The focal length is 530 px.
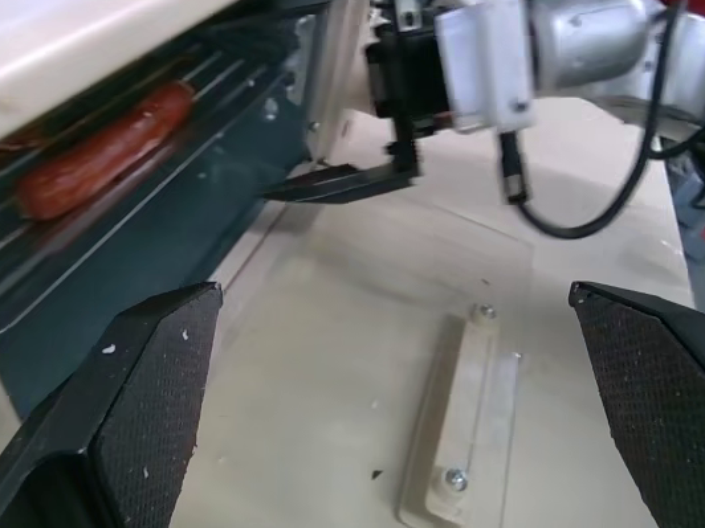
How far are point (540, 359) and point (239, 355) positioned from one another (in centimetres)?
17.0

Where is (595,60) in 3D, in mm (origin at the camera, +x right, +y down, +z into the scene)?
(109, -92, 231)

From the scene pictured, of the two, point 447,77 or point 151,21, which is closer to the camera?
point 151,21

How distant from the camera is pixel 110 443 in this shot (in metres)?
0.06

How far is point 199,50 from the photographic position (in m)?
0.26

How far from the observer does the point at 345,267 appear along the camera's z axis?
1.036 ft

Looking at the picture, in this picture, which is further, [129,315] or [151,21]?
[151,21]

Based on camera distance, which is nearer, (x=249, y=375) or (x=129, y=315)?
(x=129, y=315)

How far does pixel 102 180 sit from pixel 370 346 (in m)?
0.16

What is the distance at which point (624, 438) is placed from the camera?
8.6 centimetres

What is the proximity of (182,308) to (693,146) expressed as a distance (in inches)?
10.85

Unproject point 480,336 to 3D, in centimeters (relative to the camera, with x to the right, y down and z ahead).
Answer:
(7.3, 4.2, 30.1)

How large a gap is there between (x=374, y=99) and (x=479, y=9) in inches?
3.16

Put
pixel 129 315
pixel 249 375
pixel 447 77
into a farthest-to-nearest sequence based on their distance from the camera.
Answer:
pixel 249 375, pixel 447 77, pixel 129 315

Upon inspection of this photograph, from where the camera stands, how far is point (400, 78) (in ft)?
0.77

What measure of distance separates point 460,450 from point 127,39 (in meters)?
0.22

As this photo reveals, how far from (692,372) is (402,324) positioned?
8.99 inches

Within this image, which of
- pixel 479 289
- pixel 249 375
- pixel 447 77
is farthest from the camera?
pixel 479 289

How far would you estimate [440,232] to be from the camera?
1.178ft

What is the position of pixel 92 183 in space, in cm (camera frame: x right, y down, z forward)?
(-9.3, -2.9, 18.4)

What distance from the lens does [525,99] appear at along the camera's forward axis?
19.2 centimetres

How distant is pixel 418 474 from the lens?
23.9 centimetres

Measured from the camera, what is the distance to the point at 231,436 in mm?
232
